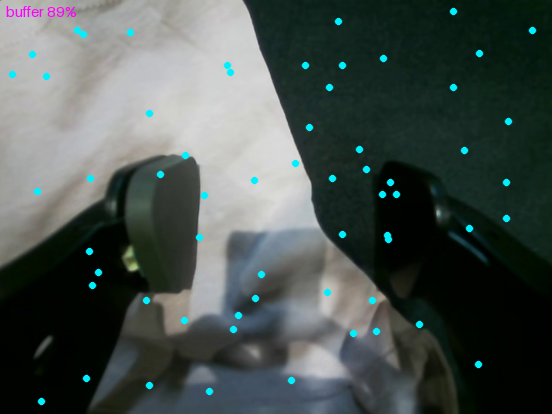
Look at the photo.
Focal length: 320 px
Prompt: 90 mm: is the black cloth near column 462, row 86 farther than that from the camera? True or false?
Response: true

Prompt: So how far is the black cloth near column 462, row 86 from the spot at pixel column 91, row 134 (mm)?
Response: 145

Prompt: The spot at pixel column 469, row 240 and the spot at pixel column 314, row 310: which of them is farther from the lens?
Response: spot at pixel column 314, row 310

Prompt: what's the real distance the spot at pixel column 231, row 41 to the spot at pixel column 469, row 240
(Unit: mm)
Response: 105

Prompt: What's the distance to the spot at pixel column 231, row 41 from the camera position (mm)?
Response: 119

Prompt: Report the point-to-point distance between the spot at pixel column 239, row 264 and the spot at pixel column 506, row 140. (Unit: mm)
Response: 120

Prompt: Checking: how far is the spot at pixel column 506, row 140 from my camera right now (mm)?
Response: 128

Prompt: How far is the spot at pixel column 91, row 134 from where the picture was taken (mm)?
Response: 114

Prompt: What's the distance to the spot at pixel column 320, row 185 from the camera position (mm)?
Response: 121

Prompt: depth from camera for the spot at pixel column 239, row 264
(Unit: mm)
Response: 118

